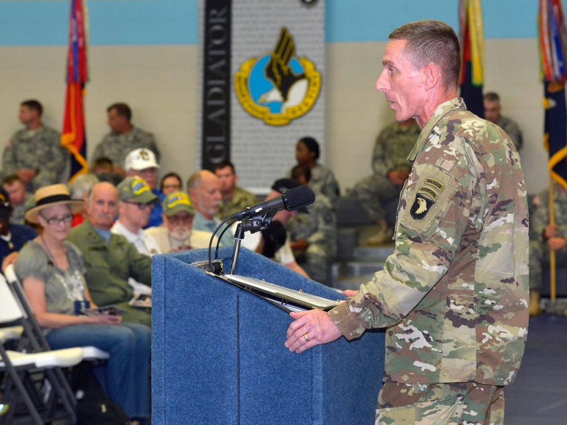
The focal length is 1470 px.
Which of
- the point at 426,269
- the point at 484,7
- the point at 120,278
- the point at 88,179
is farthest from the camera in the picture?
the point at 484,7

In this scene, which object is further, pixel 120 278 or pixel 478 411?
pixel 120 278

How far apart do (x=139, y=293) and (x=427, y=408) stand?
5.24 metres

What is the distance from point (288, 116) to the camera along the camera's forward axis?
1742 centimetres

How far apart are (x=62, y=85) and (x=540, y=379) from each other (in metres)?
10.8

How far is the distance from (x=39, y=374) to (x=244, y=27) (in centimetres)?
1001

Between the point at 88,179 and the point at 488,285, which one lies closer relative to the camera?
the point at 488,285

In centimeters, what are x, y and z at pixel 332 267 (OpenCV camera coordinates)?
(46, 53, 1407)

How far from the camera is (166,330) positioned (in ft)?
10.7

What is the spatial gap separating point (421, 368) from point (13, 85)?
52.9 ft

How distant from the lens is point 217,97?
1774 cm

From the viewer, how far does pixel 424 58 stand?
325cm

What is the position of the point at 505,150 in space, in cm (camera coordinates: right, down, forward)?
(48, -14, 320)

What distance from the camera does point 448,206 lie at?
3.02 metres

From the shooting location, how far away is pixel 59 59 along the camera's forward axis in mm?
18636

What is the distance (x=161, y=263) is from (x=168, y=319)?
13cm

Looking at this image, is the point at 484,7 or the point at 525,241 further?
the point at 484,7

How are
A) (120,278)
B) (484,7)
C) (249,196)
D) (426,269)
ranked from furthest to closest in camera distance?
(484,7) → (249,196) → (120,278) → (426,269)

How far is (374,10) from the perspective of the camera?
17568 mm

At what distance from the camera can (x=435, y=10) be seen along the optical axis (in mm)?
17170

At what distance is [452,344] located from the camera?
315 cm

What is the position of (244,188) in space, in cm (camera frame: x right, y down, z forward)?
(-46, -28, 1750)

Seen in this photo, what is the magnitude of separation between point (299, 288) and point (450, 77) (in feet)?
2.26
